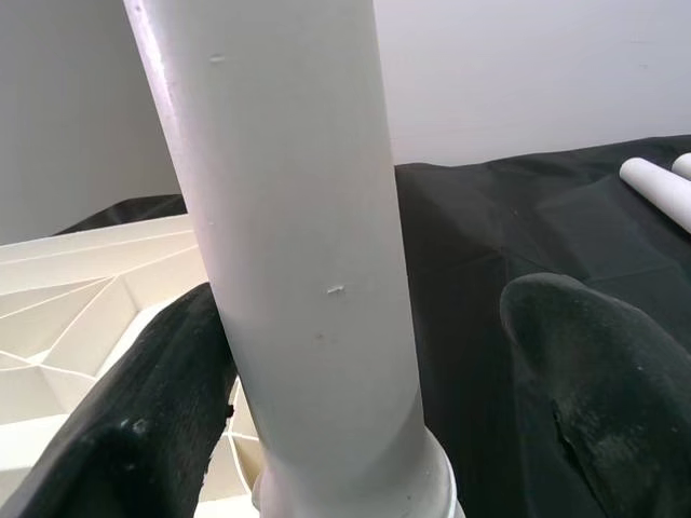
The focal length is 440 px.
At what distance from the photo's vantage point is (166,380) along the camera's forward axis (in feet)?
0.208

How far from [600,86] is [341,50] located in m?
0.529

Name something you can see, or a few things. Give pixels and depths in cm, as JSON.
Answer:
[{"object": "leg", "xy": [313, 249], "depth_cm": 6.9}]

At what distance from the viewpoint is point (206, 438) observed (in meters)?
0.072

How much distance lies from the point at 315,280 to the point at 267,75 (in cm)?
3.2

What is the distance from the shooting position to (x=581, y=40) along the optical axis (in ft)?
1.549

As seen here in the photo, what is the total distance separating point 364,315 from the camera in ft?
0.249

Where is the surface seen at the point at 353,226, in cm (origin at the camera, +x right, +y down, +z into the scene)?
(0.1, -0.5, 7.1)

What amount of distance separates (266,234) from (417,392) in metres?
0.049

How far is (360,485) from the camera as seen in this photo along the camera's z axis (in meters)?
0.086

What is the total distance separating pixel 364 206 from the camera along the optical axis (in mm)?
72

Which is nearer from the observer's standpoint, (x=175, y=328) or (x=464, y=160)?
(x=175, y=328)

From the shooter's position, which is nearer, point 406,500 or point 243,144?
point 243,144

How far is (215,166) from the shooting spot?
0.065 meters

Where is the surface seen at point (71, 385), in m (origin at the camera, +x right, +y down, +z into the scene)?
(-0.169, 0.081, 0.268)

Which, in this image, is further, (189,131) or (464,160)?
(464,160)

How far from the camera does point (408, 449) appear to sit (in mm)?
90

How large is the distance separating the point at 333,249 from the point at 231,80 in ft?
0.095
